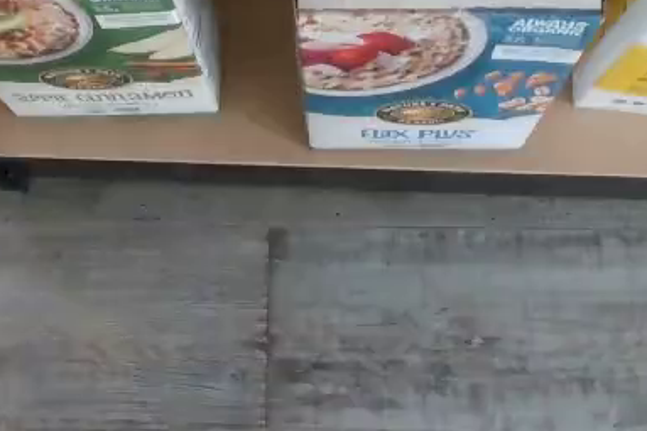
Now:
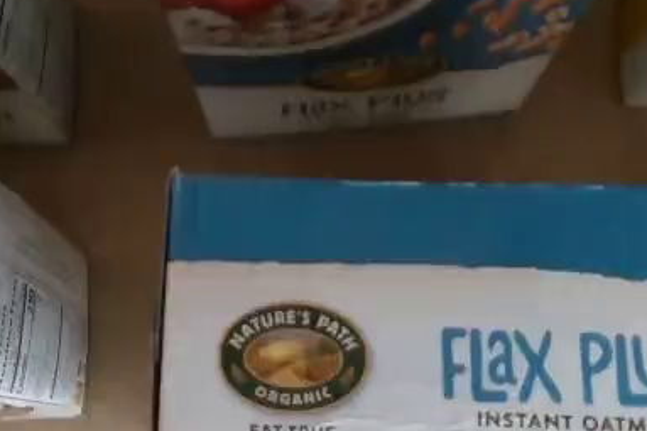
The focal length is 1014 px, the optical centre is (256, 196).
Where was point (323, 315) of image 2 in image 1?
out of view
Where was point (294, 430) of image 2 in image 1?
out of view
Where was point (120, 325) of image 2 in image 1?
[241, 59]
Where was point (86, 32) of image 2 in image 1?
out of view
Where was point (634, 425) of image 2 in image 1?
out of view
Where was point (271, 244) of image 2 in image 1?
out of view
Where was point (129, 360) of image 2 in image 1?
[247, 80]
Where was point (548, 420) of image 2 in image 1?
out of view
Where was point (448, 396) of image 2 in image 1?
out of view
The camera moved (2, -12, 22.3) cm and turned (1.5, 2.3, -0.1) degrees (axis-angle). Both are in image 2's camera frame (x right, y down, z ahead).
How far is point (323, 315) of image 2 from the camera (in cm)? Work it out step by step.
Same point in image 1: out of view, so can't triangulate
Depth by eye ≈ 20.5 cm
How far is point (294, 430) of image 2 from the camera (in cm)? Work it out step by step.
Same point in image 1: out of view, so can't triangulate
Depth by eye ≈ 20.0 cm
